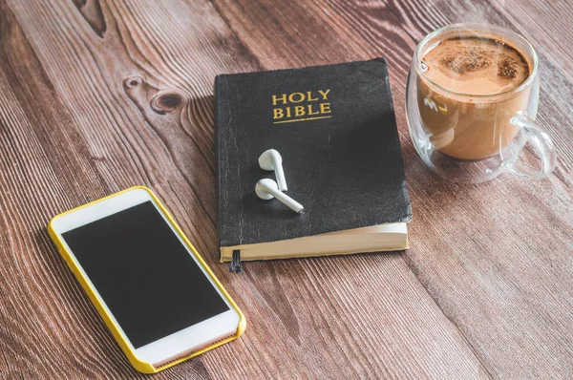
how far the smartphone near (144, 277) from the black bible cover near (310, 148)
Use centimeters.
I get 15.2 centimeters.
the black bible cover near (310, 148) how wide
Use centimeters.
It measures about 13.0 centimeters.
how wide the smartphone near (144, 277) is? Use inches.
About 3.0 inches across.
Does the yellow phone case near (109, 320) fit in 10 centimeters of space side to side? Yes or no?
Yes
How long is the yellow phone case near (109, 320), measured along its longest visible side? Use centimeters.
Roughly 12.8 centimeters.
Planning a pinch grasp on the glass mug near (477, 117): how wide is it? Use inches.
Around 4.0 inches, I'd say.
